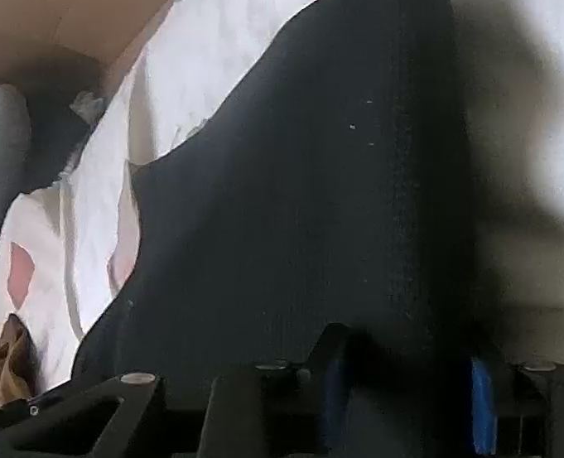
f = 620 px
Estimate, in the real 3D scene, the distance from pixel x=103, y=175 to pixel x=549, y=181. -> Straight line: 44.3 centimeters.
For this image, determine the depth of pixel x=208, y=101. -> 34.3 centimeters from the camera.
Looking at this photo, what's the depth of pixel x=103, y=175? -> The depth is 52.0 centimeters.
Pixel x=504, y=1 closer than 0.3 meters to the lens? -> yep
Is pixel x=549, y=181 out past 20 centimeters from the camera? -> nope
